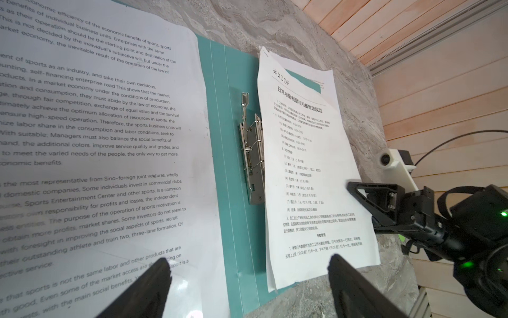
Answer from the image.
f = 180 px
fingers to the shiny metal clip how far
A: 30.8 centimetres B: 14.4 centimetres

B: 14.4 centimetres

